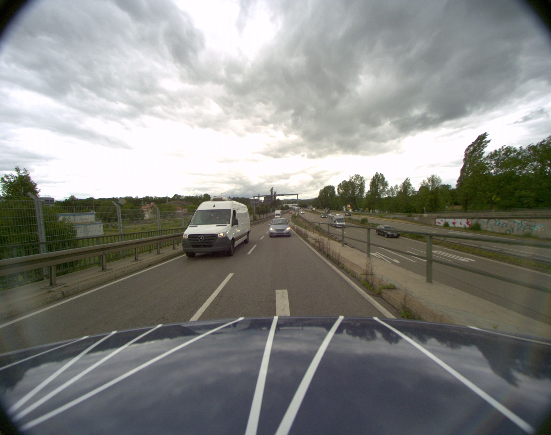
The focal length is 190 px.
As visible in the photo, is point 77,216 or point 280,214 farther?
point 280,214

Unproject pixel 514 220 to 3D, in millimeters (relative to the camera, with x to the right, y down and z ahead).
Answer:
(34581, 73, 28123)

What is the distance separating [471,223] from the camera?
3459 cm

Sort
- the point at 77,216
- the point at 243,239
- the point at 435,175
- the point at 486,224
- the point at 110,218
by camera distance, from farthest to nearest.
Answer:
the point at 435,175
the point at 486,224
the point at 243,239
the point at 110,218
the point at 77,216

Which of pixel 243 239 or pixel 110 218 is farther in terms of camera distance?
pixel 243 239

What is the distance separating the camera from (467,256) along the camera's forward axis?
59.6 ft

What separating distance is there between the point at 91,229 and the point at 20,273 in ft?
9.30

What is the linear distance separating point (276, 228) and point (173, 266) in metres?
9.12

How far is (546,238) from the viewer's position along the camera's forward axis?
24533 millimetres

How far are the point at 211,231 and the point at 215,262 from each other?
125 centimetres

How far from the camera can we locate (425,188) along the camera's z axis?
60.6 meters

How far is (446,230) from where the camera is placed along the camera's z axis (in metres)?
34.8

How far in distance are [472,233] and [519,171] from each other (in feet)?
47.9

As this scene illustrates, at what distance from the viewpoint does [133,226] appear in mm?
8271

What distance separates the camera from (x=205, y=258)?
8681mm

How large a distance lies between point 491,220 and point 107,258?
4719 centimetres

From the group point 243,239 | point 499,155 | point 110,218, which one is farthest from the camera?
point 499,155

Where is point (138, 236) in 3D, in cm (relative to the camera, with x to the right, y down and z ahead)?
(-584, 69, 820)

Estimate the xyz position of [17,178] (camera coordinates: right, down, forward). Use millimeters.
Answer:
(-9007, -1415, 6723)

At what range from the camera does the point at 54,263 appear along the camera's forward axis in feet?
14.9

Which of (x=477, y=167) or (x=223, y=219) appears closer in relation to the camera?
(x=223, y=219)

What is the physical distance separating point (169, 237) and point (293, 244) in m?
6.62

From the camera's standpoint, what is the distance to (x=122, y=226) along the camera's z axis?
25.3ft
